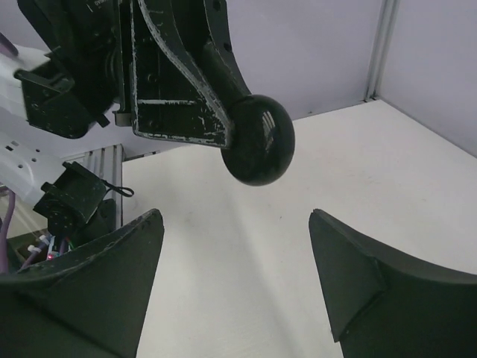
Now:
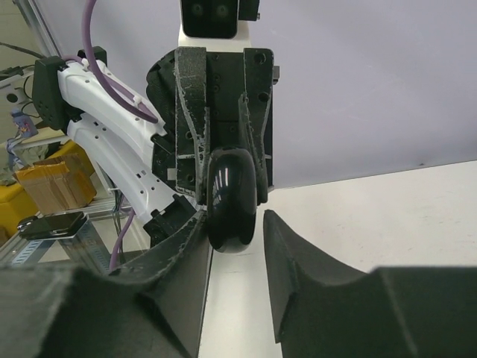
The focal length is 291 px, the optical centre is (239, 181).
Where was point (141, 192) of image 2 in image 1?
[20, 166]
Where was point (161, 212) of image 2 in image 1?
[54, 184]
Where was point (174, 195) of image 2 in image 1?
[64, 163]
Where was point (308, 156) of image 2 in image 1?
hidden
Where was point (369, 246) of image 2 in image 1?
[275, 191]
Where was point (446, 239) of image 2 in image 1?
[335, 176]
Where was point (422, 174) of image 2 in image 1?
[312, 121]
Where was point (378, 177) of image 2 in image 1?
hidden
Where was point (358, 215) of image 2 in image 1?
hidden
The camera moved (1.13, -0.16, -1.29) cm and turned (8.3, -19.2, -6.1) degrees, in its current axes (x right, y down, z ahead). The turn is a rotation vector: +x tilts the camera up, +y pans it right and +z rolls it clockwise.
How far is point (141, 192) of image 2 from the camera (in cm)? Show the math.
In image 1: (20, 166)
Lens distortion: small
Corrected for the turn = (20, 166) rotated by (-8.3, 19.2, 6.1) degrees = (146, 193)
Disparity in x = 146 - 141 = 5 px, too small to triangulate
Estimated depth ≈ 46.0 cm
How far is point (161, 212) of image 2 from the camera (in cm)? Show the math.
In image 1: (54, 184)
Lens distortion: small
Corrected for the turn = (54, 184) rotated by (-8.3, 19.2, 6.1) degrees = (168, 211)
Disparity in x = 168 - 161 = 7 px, too small to triangulate
Estimated depth ≈ 45.7 cm
